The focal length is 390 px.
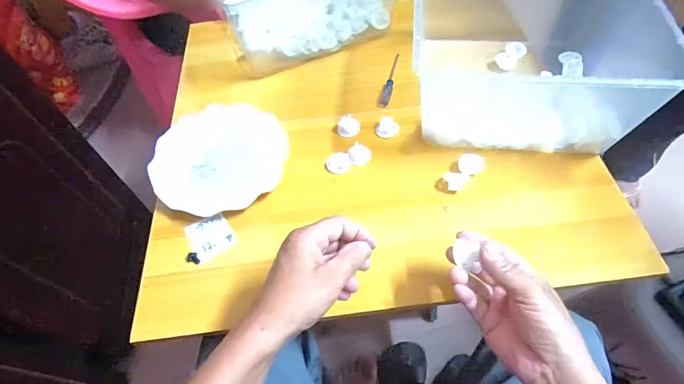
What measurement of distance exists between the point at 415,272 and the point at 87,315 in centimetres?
65.8

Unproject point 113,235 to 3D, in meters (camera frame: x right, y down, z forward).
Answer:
(-0.471, 0.091, 0.805)

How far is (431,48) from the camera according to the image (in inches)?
26.09

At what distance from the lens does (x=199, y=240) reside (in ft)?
1.586

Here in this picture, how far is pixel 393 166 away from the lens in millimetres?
536

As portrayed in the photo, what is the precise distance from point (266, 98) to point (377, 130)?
18.9cm

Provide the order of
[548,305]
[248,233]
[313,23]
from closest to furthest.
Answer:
1. [548,305]
2. [248,233]
3. [313,23]

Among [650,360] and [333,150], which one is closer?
[333,150]

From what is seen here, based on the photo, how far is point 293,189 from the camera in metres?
0.511

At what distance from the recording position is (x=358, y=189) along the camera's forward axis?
0.525 m

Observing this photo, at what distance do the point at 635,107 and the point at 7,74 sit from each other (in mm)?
912

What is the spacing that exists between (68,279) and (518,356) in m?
0.745

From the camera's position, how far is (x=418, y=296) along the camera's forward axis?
0.435 metres

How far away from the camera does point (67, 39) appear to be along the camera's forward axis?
4.495 feet

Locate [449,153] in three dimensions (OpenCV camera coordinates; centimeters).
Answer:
(14.9, -5.3, 53.4)

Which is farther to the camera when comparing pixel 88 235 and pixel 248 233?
pixel 88 235

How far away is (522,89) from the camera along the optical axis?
0.573 m

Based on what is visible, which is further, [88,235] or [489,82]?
[88,235]

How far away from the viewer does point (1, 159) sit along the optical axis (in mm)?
587

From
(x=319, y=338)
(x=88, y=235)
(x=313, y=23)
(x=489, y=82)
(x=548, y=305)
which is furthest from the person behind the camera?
(x=319, y=338)

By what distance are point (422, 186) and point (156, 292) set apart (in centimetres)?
35.1

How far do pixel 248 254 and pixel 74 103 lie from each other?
1.169 m

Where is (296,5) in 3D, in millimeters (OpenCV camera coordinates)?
(-80, -331, 691)
